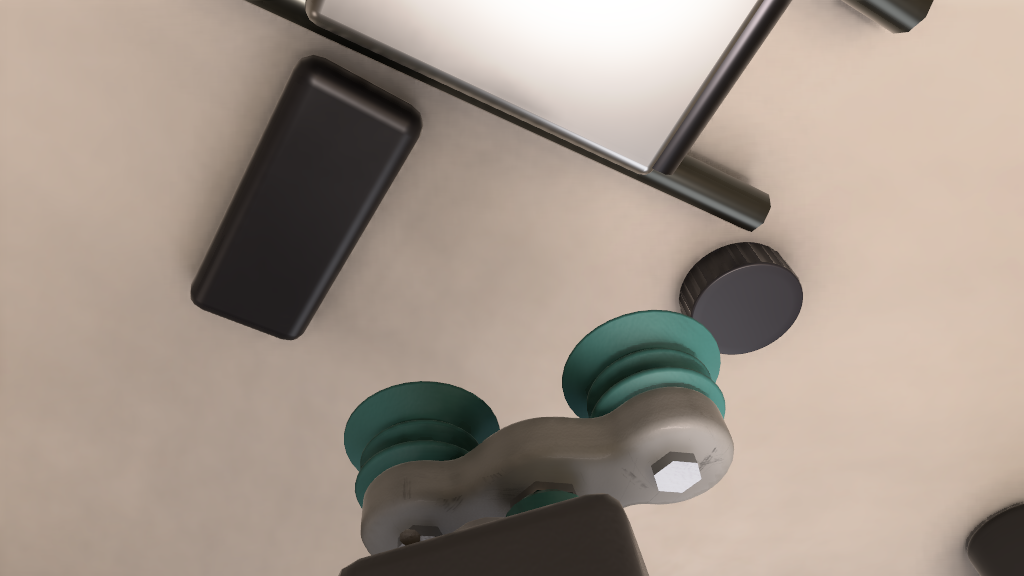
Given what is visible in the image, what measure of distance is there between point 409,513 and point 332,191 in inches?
6.68

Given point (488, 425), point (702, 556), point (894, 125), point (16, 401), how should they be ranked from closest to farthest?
point (488, 425), point (894, 125), point (16, 401), point (702, 556)

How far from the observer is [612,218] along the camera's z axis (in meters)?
0.315

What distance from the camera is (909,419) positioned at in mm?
414

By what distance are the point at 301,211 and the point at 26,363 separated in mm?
158

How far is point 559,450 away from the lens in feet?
0.414

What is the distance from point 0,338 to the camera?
316 mm

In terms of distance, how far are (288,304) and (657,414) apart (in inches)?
8.31

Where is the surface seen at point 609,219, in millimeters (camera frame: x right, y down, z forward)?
(42, -30, 315)

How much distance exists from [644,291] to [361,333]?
13.2cm

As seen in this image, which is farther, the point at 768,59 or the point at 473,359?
the point at 473,359

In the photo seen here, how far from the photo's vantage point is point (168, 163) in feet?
0.916

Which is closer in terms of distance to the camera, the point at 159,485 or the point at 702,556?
the point at 159,485

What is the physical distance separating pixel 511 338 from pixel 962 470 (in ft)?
1.004

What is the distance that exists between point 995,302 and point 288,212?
1.127ft

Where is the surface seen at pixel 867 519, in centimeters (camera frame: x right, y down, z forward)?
(22.7, 14.8, 46.6)

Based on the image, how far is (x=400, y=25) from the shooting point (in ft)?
0.673

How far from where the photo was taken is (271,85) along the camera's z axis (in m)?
0.266

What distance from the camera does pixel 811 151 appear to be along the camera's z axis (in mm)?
307

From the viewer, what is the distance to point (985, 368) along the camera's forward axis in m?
0.396

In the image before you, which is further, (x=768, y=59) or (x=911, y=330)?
(x=911, y=330)

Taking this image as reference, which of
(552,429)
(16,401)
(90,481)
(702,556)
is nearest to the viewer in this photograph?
(552,429)

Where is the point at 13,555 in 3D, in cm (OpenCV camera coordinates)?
(-27.1, 14.6, 39.7)
